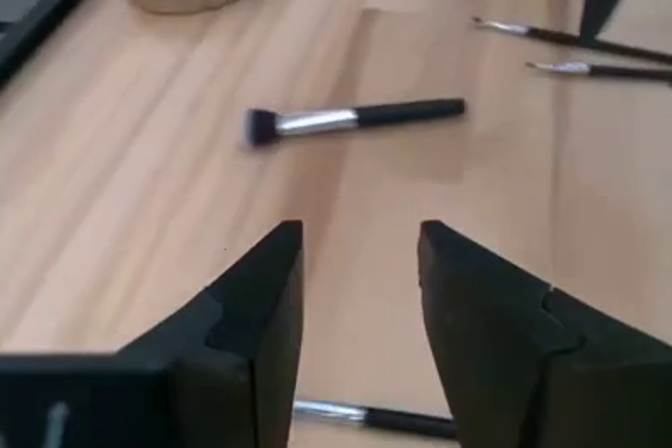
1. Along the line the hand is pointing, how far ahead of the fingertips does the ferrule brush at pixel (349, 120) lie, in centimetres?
Around 22.3 centimetres forward.
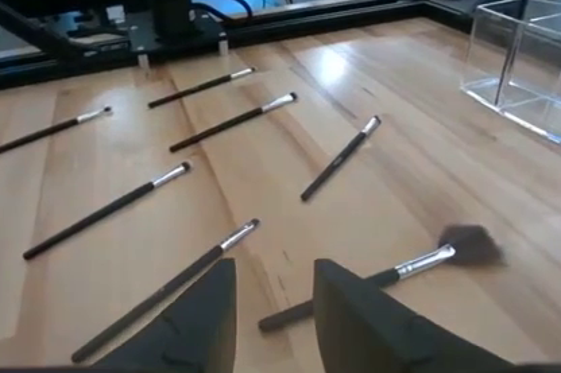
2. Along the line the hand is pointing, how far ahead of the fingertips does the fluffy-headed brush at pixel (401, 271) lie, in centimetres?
Around 12.3 centimetres forward.
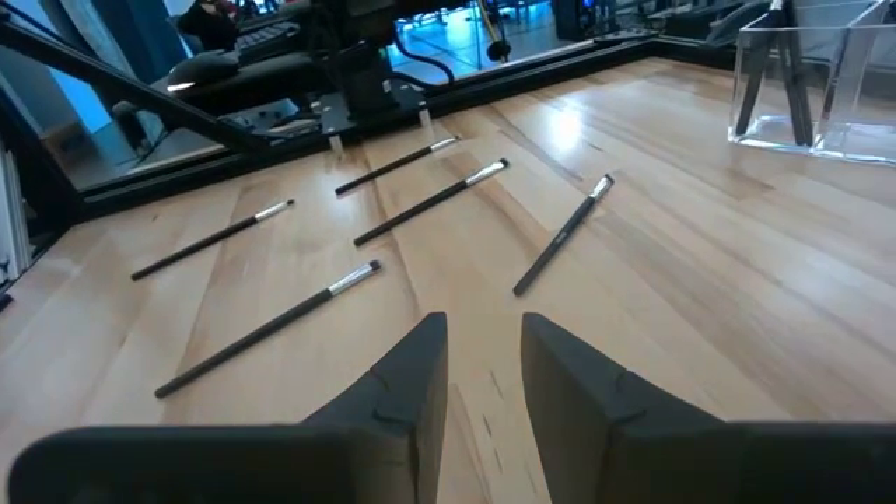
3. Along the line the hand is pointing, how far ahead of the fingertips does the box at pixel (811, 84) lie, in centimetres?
Around 19.8 centimetres forward.
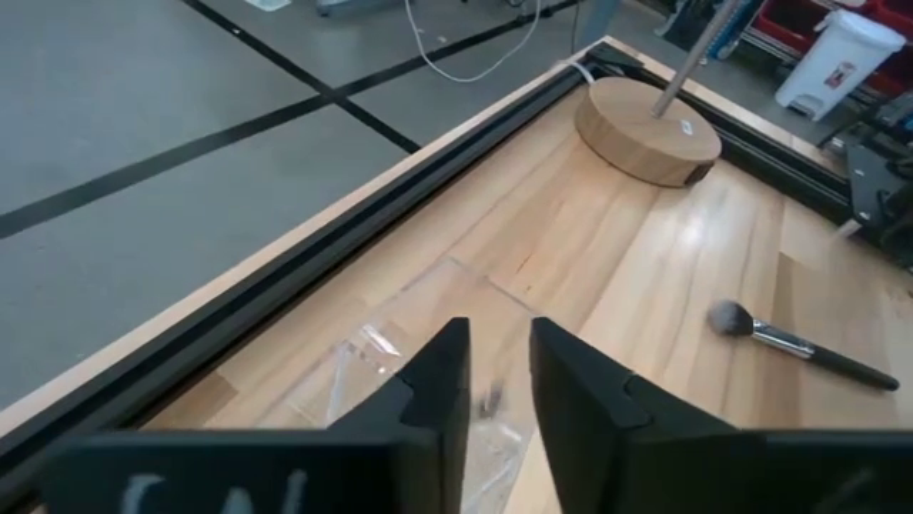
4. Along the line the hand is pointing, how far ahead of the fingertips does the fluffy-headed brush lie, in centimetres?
Around 18.4 centimetres forward.
